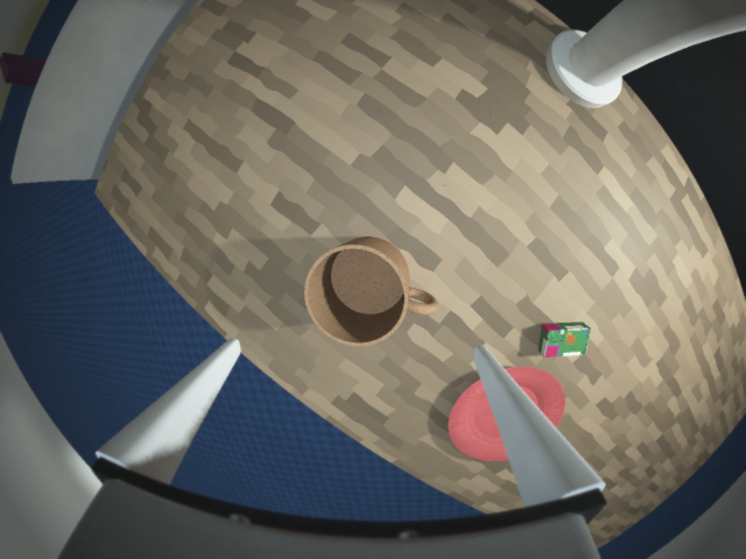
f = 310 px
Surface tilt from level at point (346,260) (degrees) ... 0°
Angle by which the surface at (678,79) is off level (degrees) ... 90°
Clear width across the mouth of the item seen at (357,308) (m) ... 0.079 metres
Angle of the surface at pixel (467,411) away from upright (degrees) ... 66°
